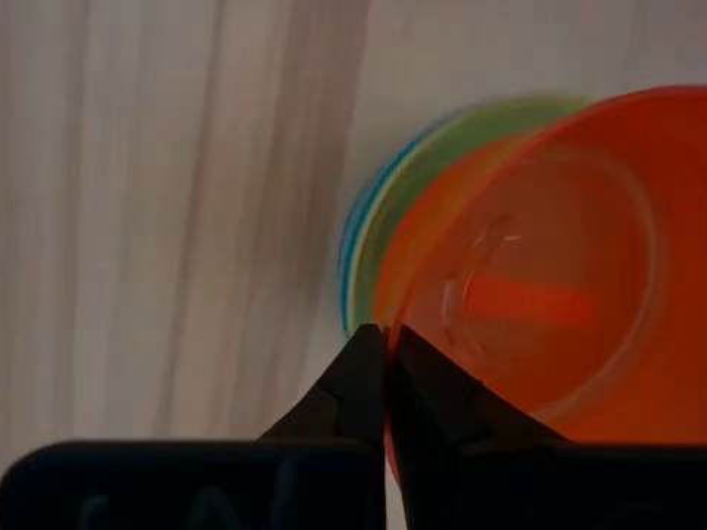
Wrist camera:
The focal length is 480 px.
Question: Which one is closer to the lens, the point at [74, 242] or the point at [321, 312], in this image?
Answer: point at [74, 242]

Question: Is an orange bowl visible? Reply YES or NO.
Answer: YES

Question: Roughly how far is the point at [167, 354] from the point at [430, 74] in the actual scene, in centimeters? Round it.
Answer: 14

